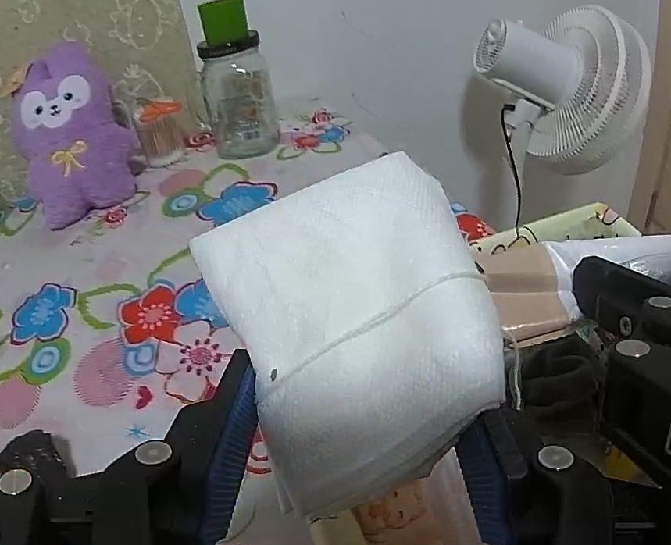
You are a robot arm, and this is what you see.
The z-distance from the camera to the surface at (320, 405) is 9.7 cm.
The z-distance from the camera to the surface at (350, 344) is 10.1 cm.
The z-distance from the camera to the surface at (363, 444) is 9.2 cm.
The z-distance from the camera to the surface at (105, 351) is 33.7 cm.
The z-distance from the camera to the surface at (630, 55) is 54.1 cm.
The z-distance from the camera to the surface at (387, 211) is 11.9 cm.
